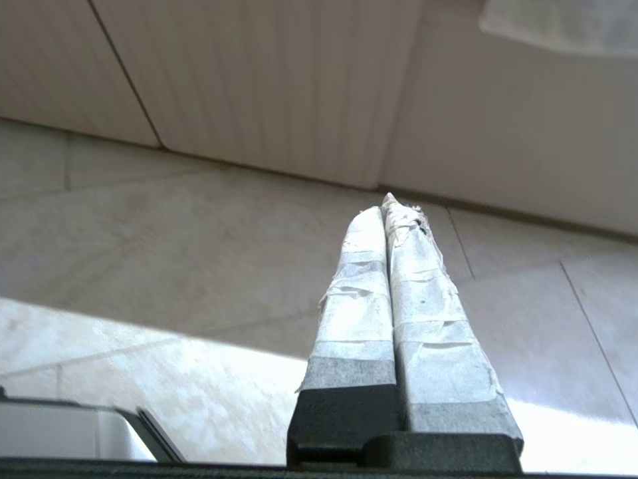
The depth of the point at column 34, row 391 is 71 cm.
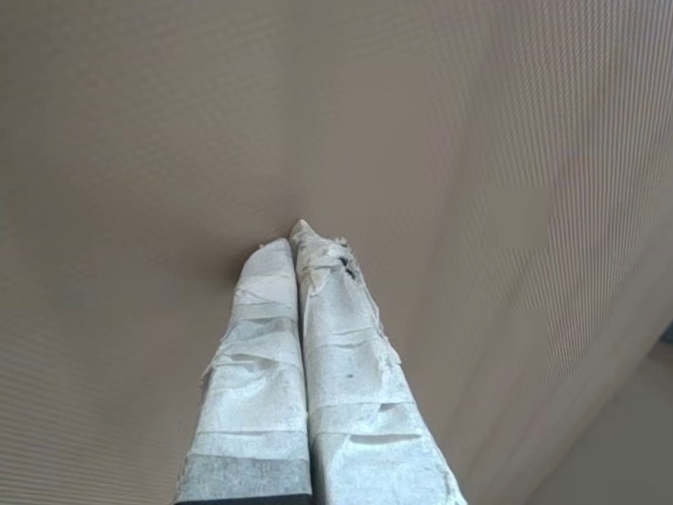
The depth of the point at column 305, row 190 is 15 cm.
